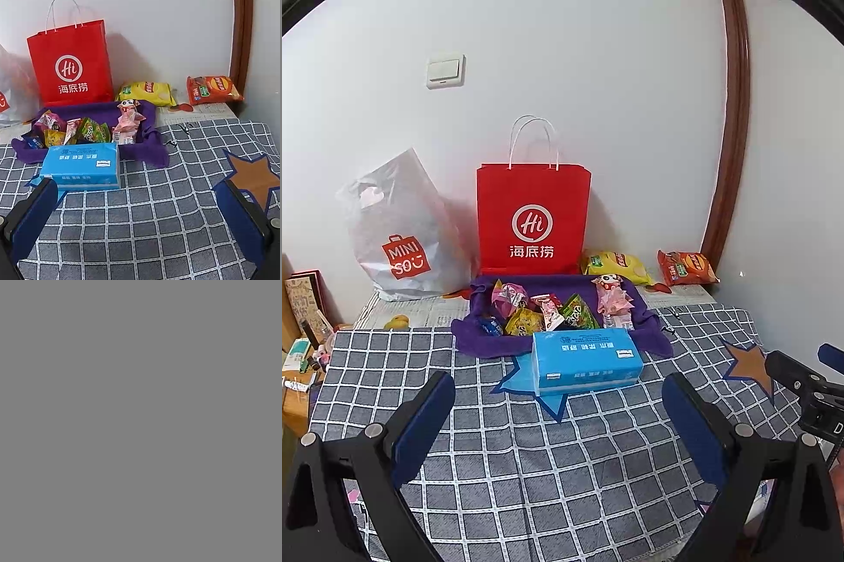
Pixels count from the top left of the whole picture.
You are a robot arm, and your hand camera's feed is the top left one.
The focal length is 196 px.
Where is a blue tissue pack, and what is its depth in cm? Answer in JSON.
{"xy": [82, 168], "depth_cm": 34.8}
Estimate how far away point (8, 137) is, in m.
0.529
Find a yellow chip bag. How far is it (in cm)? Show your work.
Location: (148, 92)
Opposite edges: (118, 92), (171, 95)
Size in the image = sqrt((171 - 118)^2 + (95 - 92)^2) = 53 px
Real size ≈ 17.0 cm
Depth = focal length * real size / size in the image = 196 * 17.0 / 53 = 62.9 cm
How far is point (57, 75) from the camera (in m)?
0.539
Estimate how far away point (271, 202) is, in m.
0.299
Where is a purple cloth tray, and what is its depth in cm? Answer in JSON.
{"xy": [149, 150], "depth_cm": 42.1}
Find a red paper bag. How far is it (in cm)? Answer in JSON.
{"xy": [71, 65], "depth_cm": 52.4}
